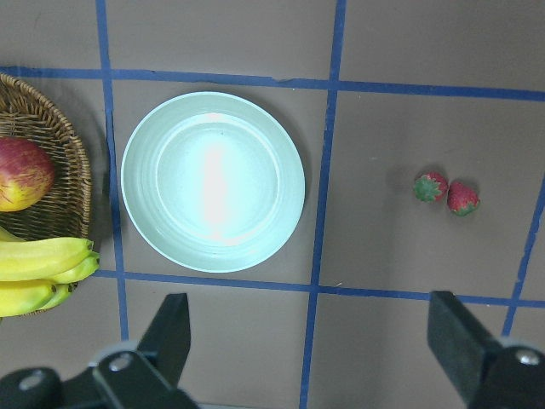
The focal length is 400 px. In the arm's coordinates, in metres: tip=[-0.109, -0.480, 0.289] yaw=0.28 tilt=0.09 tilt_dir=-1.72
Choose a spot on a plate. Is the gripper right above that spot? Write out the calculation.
Plate: pixel (213, 178)
Going straight down, the gripper lands at: (304, 164)
Gap right in the image ≈ -0.100 m
Gap up in the image ≈ -0.013 m
Image right, in the arm's axes = (cos(yaw), sin(yaw)) = (cos(0.28), sin(0.28)) = (0.961, 0.276)
Image up, in the arm's axes = (-sin(yaw), cos(yaw)) = (-0.276, 0.961)
Move = gap right * image right + gap up * image up = -0.100 * (0.961, 0.276) + (-0.013) * (-0.276, 0.961) = (-0.093, -0.040) m
Goal = tip + move = (-0.109, -0.480) + (-0.093, -0.040) = (-0.202, -0.520) m
Length of the move = sqrt((-0.093)^2 + (-0.040)^2) = 0.101 m
Lined up (within 0.02 m)? 0.101 >= 0.02, so no
